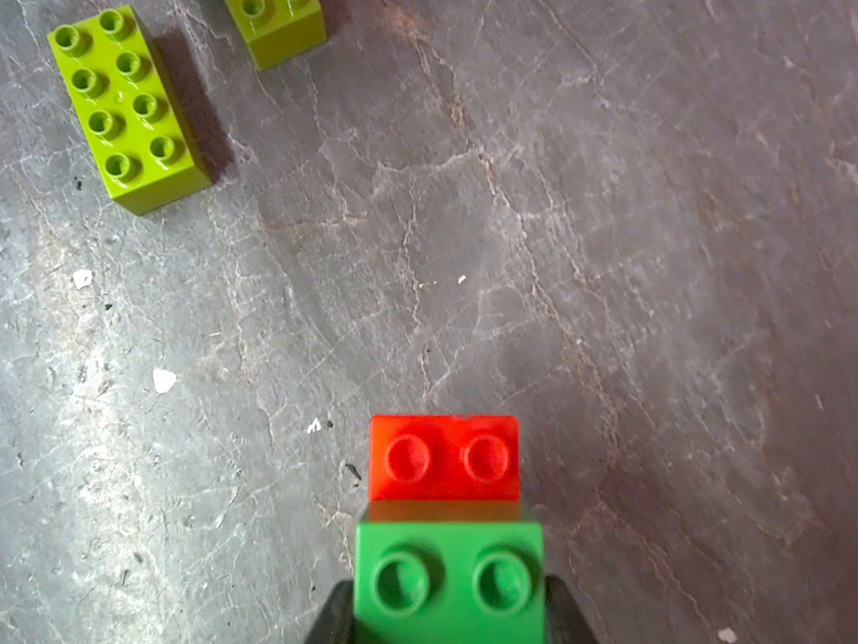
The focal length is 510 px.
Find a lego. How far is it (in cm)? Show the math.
Pixel: (123, 98)
Endpoints: (84, 128), (171, 89)
Size in the image = √((171 − 84)² + (128 − 89)²) = 95 px
Physical size ≈ 3.3 cm
Distance = focal length × physical size / size in the image = 510 × 3.3 / 95 = 17.7 cm
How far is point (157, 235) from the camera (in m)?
0.20
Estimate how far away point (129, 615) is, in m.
0.18
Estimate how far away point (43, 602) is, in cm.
18.2
